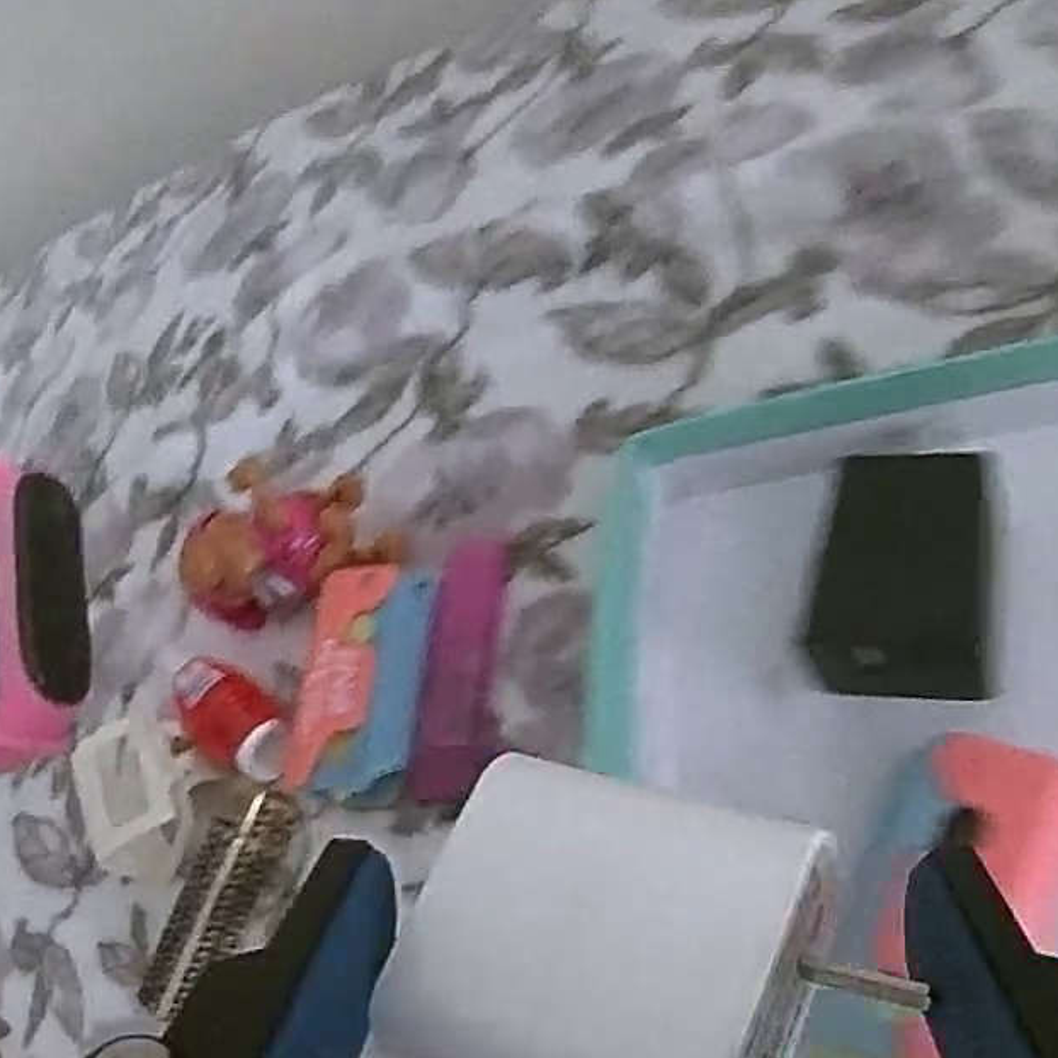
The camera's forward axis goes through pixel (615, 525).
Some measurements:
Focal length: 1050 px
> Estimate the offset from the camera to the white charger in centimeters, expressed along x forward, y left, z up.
(10.2, 0.3, -3.9)
